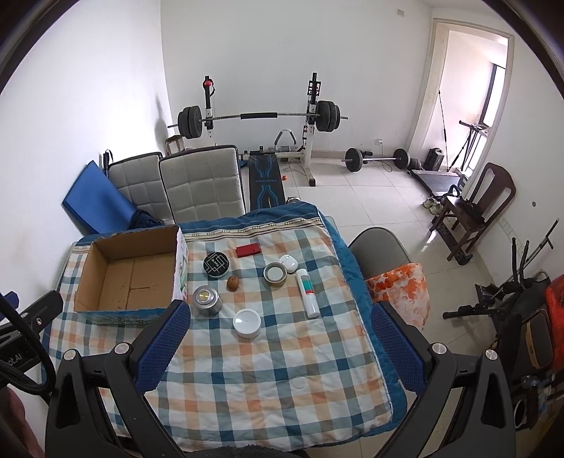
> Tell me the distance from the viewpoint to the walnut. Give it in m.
0.593
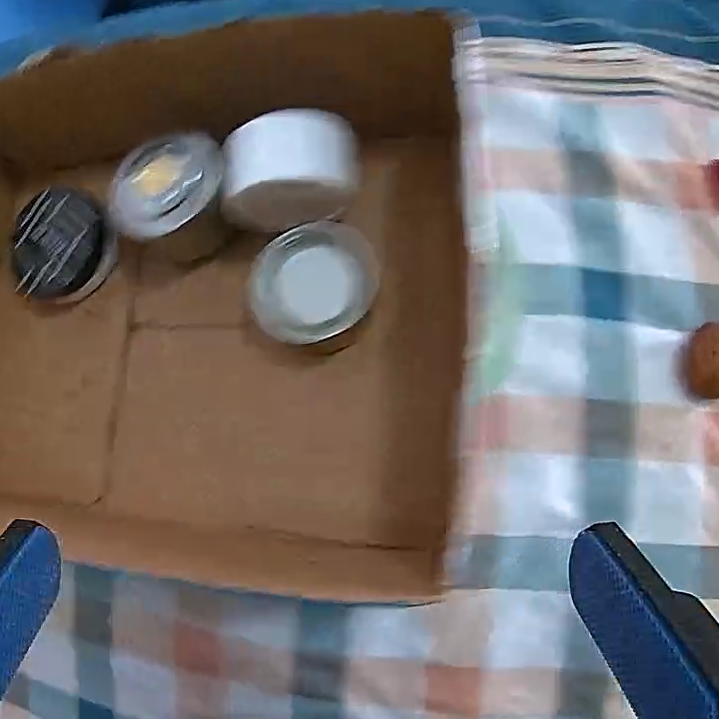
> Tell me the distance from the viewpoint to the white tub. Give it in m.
0.312
